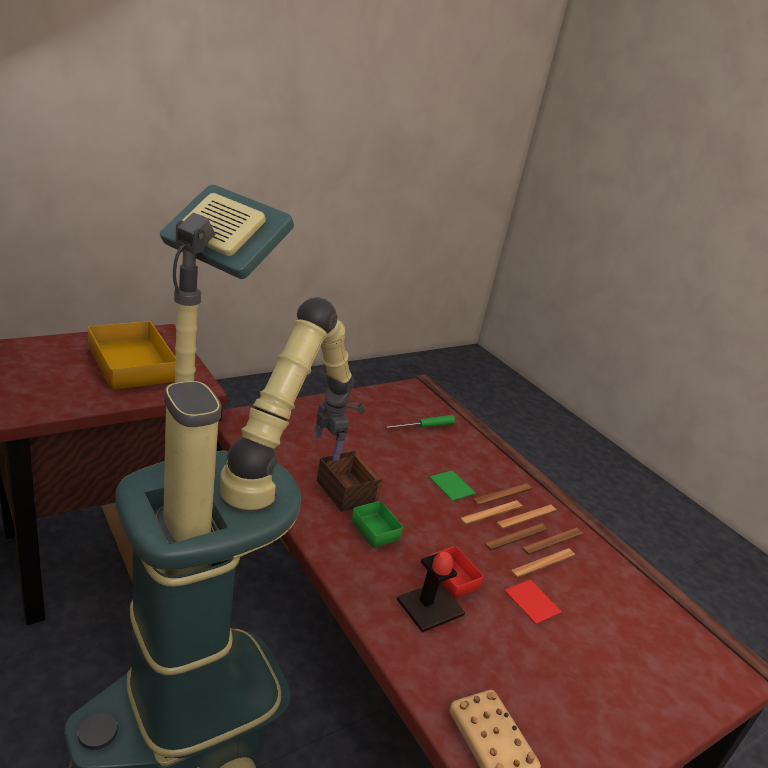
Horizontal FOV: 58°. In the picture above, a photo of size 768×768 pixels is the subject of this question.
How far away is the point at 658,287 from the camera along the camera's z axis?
3799mm

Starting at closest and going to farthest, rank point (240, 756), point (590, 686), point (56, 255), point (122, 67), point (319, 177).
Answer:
point (590, 686) → point (240, 756) → point (122, 67) → point (56, 255) → point (319, 177)

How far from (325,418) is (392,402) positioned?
0.705 meters

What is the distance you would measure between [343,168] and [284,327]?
96.8cm

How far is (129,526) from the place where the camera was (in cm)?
158.8

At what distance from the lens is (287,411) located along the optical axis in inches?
66.12

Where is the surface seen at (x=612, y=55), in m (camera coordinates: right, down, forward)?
(1.256, -1.805, 3.840)

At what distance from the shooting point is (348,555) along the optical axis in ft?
6.402

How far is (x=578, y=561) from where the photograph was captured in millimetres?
2098

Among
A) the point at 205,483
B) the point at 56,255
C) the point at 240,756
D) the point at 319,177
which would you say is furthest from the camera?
the point at 319,177

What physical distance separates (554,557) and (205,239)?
135.0 centimetres

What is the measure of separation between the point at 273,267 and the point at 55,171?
47.11 inches

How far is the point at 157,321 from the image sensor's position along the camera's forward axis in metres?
3.656

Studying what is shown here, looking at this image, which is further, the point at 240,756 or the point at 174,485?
the point at 240,756

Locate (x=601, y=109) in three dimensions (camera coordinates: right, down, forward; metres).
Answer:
(1.229, -1.551, 3.946)

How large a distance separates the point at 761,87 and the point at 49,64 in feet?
10.224

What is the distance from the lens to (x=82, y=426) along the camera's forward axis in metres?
2.130

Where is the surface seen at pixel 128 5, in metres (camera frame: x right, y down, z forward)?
(-1.053, -1.560, 2.879)

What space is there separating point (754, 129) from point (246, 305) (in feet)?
8.807

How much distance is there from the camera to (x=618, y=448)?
414.8cm

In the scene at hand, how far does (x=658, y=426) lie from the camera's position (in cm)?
392.0

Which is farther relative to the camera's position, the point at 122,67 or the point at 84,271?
the point at 84,271

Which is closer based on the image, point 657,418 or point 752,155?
point 752,155
